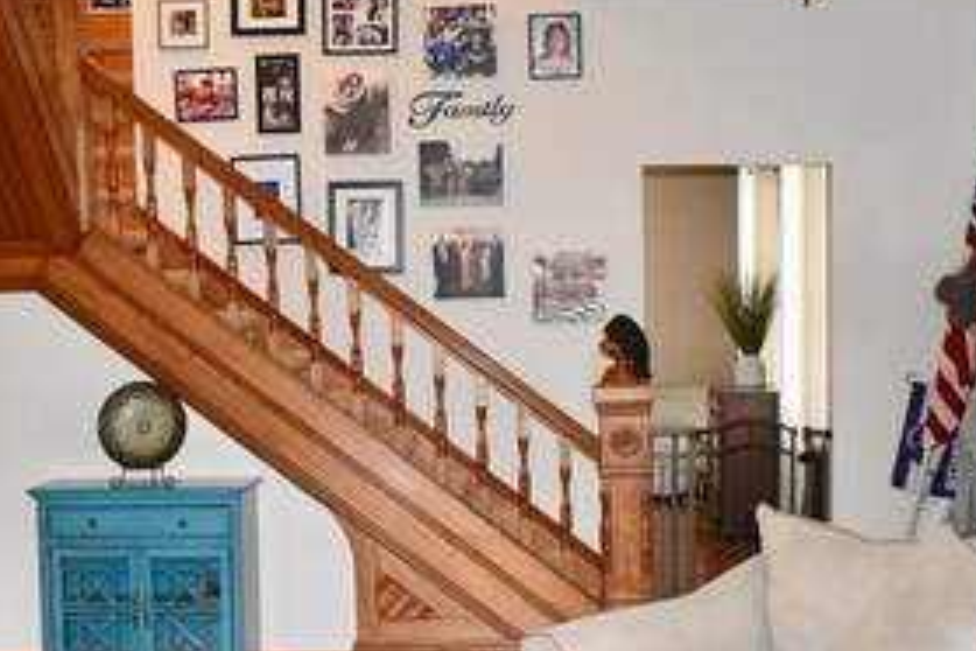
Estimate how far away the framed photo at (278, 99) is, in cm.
811.3
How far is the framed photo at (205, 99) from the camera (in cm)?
817.2
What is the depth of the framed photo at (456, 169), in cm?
801.6
